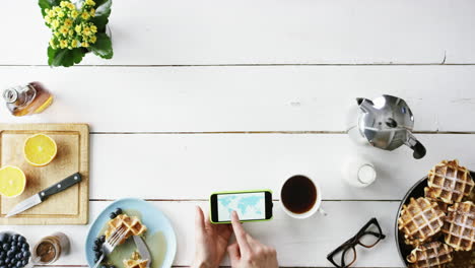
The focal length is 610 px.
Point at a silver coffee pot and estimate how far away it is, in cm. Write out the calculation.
Location: (384, 124)
Edge pixels: (351, 110), (424, 147)
Size in pixels = √((424 - 351)² + (147 - 110)²) = 82 px
Actual size ≈ 16.2 cm
Depth = focal length · actual size / size in pixels = 610 · 16.2 / 82 = 120.5 cm
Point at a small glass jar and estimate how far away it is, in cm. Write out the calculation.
Location: (51, 249)
Edge pixels: (34, 260), (67, 238)
Size in pixels = √((67 - 34)² + (260 - 238)²) = 40 px
Actual size ≈ 8.6 cm
Depth = focal length · actual size / size in pixels = 610 · 8.6 / 40 = 131.2 cm
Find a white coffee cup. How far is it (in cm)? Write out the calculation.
Location: (310, 210)
Edge pixels: (280, 189), (326, 212)
Size in pixels = √((326 - 280)² + (212 - 189)²) = 51 px
Actual size ≈ 10.6 cm
Depth = focal length · actual size / size in pixels = 610 · 10.6 / 51 = 126.8 cm
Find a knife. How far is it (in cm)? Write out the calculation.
Location: (45, 194)
Edge pixels: (5, 216), (80, 175)
Size in pixels = √((80 - 5)² + (216 - 175)²) = 85 px
Actual size ≈ 18.6 cm
Depth = focal length · actual size / size in pixels = 610 · 18.6 / 85 = 133.5 cm
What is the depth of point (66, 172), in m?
1.32
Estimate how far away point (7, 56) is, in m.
1.33
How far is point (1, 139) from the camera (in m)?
1.32
